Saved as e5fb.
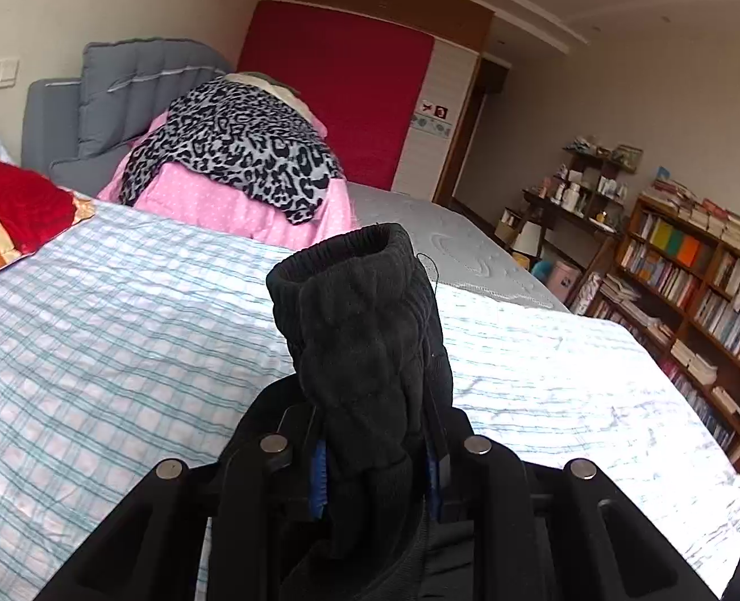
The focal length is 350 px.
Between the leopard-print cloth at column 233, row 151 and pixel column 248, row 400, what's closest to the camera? Pixel column 248, row 400.
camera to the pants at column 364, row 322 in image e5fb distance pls 9.3cm.
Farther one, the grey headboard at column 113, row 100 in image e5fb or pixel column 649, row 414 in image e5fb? The grey headboard at column 113, row 100 in image e5fb.
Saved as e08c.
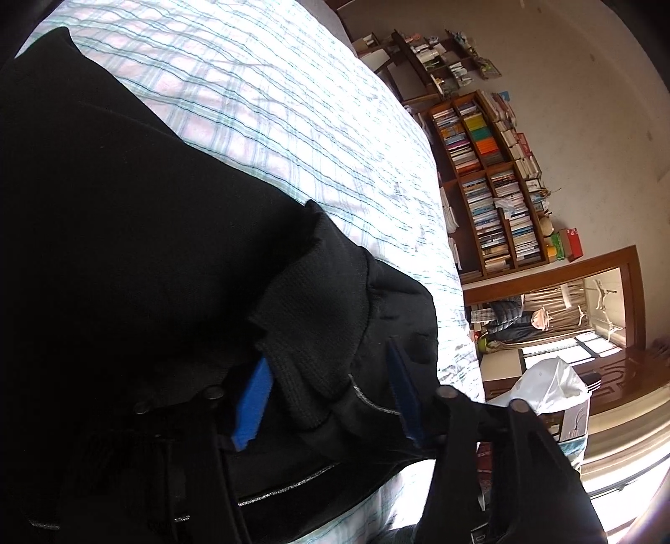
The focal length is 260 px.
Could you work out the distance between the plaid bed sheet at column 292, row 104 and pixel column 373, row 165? 16.4cm.
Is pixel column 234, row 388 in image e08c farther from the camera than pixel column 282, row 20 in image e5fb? No.
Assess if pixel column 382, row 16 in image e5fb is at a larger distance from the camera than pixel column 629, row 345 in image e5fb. Yes.
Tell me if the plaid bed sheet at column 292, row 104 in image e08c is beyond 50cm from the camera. No.
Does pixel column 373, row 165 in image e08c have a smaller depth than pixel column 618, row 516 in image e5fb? No.
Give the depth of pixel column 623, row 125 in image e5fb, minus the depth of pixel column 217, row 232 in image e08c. 219.9cm.
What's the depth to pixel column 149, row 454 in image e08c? 4.7cm.
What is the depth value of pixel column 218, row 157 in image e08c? 15.2cm.
